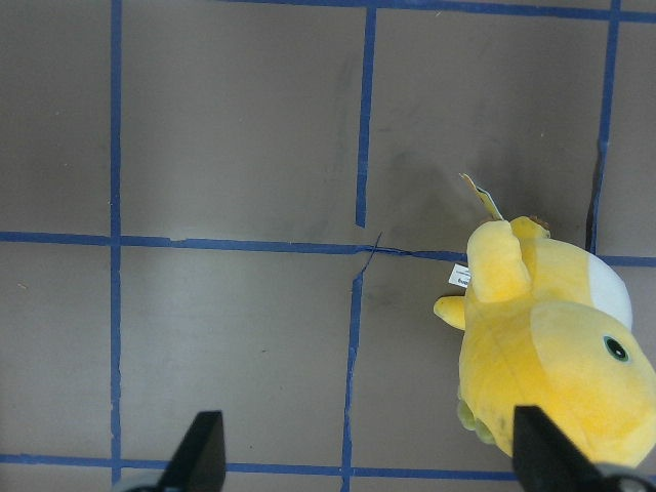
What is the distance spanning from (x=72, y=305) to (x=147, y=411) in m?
0.13

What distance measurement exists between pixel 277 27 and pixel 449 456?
464 mm

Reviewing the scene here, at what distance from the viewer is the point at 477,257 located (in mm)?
351

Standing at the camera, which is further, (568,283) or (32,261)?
(32,261)

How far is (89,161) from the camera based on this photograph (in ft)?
1.52

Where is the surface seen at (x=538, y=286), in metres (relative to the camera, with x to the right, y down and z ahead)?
(0.148, 0.027, 0.337)

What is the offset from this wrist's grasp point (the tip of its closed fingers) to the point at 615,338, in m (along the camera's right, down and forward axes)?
(0.159, -0.003, 0.124)

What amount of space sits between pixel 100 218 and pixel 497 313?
0.38 meters

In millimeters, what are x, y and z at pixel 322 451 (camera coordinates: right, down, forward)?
(-7, 211, 493)

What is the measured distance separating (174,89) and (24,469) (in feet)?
1.38

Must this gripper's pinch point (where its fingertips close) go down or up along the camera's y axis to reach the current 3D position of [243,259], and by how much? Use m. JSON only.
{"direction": "up", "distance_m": 0.046}

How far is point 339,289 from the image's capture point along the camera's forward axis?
477mm

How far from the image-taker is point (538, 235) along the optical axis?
1.298ft

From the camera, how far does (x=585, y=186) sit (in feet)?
1.54

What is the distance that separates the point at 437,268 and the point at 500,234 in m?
0.13

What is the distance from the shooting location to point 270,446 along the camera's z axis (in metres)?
0.49

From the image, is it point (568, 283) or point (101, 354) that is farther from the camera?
point (101, 354)

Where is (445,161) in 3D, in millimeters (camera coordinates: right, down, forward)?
(113, -84, 466)

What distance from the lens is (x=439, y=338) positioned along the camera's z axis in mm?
483

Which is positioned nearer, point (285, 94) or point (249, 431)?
point (285, 94)

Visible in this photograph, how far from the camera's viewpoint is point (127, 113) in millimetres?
459

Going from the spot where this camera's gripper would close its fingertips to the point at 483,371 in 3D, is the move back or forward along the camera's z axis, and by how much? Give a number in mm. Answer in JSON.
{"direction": "forward", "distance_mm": 142}

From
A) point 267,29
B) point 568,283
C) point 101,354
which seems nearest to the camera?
point 568,283

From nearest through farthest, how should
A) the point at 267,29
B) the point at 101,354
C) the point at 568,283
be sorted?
1. the point at 568,283
2. the point at 267,29
3. the point at 101,354

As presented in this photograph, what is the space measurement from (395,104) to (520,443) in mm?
376

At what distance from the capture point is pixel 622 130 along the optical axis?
0.46 meters

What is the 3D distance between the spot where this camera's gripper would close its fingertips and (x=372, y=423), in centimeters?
35.4
